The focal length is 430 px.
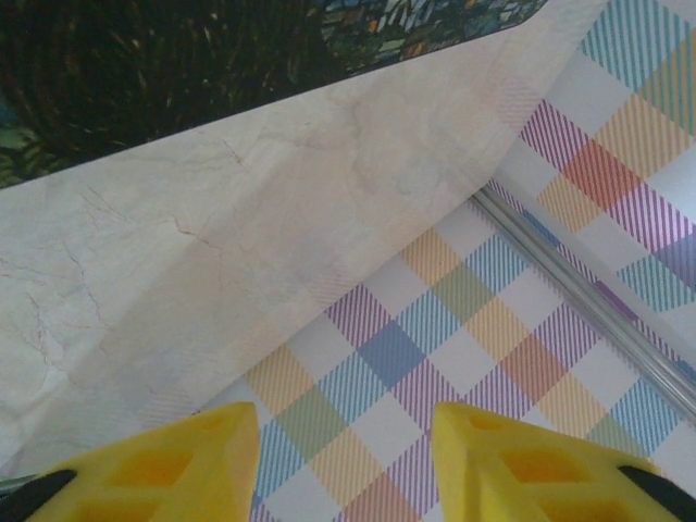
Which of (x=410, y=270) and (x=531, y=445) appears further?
(x=410, y=270)

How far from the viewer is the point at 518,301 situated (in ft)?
2.571

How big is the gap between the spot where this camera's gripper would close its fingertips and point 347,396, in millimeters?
656

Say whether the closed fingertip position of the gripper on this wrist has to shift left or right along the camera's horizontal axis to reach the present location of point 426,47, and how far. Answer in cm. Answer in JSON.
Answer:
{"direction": "right", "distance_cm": 2.1}

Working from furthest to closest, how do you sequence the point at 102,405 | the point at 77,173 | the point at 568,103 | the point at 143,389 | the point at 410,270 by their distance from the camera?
the point at 410,270 > the point at 568,103 > the point at 143,389 > the point at 102,405 > the point at 77,173

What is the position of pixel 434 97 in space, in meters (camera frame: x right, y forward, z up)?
(0.071, 0.328, 0.127)

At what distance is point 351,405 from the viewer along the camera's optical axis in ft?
2.348

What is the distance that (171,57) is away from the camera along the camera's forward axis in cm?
6.2

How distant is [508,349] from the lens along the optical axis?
29.69 inches

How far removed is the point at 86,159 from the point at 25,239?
0.443ft

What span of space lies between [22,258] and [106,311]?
0.269 ft

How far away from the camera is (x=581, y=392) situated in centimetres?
73.2

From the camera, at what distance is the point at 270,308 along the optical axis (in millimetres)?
473

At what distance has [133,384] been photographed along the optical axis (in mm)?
374

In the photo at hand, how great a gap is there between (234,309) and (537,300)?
23.77 inches

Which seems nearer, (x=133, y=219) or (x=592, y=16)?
(x=133, y=219)

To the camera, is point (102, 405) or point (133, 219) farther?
point (102, 405)

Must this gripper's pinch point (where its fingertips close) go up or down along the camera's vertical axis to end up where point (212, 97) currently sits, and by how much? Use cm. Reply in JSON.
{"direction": "up", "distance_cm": 6.4}

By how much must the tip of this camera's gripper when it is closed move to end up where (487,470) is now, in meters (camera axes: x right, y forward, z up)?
(0.021, -0.031, 0.005)

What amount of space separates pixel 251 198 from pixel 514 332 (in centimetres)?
64.3

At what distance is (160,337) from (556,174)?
60.9cm

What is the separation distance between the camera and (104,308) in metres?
0.248

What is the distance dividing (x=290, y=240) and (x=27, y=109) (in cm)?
30.7

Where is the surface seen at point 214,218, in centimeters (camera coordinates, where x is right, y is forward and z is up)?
(-7.5, 25.2, 2.6)

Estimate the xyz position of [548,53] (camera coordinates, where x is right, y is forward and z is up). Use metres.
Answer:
(0.212, 0.432, 0.213)

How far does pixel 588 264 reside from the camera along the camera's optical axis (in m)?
0.735

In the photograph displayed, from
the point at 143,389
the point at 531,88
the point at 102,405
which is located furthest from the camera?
the point at 531,88
